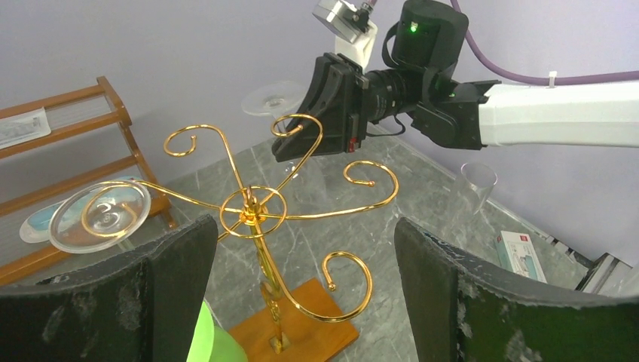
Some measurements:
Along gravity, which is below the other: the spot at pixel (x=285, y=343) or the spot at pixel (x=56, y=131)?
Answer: the spot at pixel (x=285, y=343)
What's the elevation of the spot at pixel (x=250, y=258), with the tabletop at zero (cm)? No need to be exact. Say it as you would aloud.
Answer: zero centimetres
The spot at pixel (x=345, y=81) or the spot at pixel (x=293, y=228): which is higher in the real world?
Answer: the spot at pixel (x=345, y=81)
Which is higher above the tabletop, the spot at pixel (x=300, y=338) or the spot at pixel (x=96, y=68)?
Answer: the spot at pixel (x=96, y=68)
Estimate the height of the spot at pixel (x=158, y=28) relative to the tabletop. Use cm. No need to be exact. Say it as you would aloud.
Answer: thirty-two centimetres
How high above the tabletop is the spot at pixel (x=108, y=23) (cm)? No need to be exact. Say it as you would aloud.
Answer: thirty-four centimetres
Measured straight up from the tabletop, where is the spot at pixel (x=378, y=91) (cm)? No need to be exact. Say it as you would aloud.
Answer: thirty-five centimetres
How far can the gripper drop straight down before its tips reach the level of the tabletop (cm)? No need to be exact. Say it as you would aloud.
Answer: forty-one centimetres
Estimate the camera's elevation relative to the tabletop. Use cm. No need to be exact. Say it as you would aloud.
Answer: fifty-three centimetres
